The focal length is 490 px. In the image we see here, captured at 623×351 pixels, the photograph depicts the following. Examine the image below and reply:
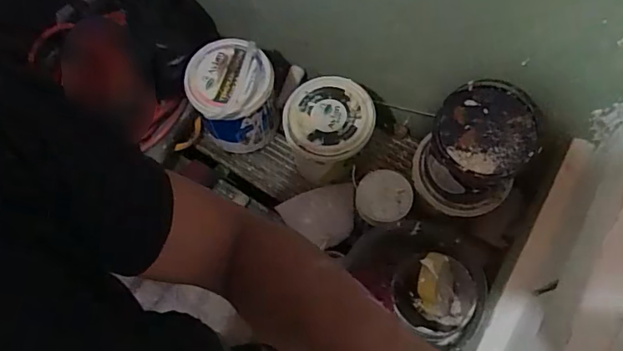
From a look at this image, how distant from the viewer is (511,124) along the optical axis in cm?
73.8

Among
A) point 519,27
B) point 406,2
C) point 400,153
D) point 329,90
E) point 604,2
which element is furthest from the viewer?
point 400,153

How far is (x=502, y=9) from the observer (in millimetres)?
761

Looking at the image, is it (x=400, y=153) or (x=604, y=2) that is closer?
(x=604, y=2)

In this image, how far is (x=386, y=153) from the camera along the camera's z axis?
1.129 metres

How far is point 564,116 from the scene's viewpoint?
841mm

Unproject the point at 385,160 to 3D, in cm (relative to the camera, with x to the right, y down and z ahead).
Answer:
(17.0, -3.5, 112.5)

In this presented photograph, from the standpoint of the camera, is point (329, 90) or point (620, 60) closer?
point (620, 60)

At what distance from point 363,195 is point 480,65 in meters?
0.314

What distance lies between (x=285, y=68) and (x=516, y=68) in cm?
52.5

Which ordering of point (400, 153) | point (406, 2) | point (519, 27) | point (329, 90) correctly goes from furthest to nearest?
point (400, 153)
point (329, 90)
point (406, 2)
point (519, 27)

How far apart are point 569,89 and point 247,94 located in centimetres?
57.2

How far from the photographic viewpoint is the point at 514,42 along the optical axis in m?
0.791

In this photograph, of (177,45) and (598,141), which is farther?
(177,45)

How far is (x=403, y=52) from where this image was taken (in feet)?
3.161

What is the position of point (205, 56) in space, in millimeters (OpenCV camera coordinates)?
(-212, -239, 983)

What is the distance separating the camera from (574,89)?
0.784 meters

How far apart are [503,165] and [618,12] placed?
24.7 cm

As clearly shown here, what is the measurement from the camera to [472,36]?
2.755ft

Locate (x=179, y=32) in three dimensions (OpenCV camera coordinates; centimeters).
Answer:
(-31.6, -34.2, 117.0)

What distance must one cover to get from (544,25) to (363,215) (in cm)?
43.4

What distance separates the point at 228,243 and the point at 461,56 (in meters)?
0.689

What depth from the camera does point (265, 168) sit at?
44.67 inches
